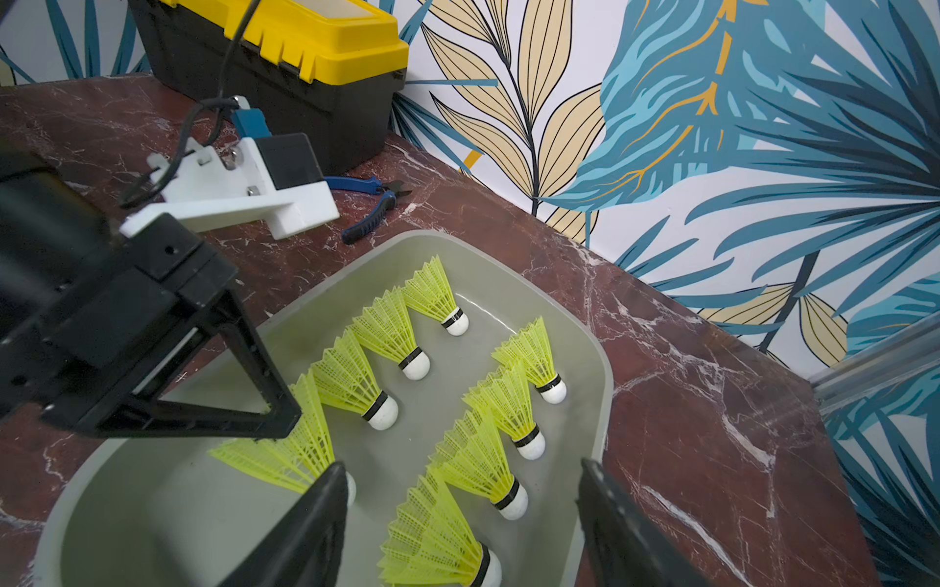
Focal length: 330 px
Would a move to the left bring the gripper in line with the neon yellow-green shuttlecock at (x=527, y=347)?
A: Yes
B: No
Answer:
B
Could you work out the full three-part move from my fingertips to the grey tray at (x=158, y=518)?
A: left by 18.9 cm / down by 12.2 cm / forward by 5.9 cm
B: right by 18.9 cm / down by 12.2 cm / forward by 5.9 cm
C: right by 18.9 cm / up by 12.2 cm / forward by 5.9 cm
D: left by 18.9 cm / up by 12.2 cm / forward by 5.9 cm
Answer:
A
Left of the end effector or right of it, where's the storage box at (x=318, y=66)?
A: left
B: right
Answer:
A
Compute the up-down displacement of the storage box at (x=318, y=66) from the gripper's pointing axis in the gripper's own frame.
A: down by 13.1 cm
B: up by 13.1 cm
Answer:
B
Forward distance along the tool axis, fingertips to the storage box at (x=318, y=66)?
A: 17.1 cm
B: 75.9 cm
C: 159.6 cm
D: 36.1 cm
Answer:
D
Robot, how far forward along the gripper's pointing direction is the neon yellow-green shuttlecock at (x=527, y=347) from your fingertips?
A: 9.3 cm
B: 4.2 cm
C: 20.3 cm
Answer:
C
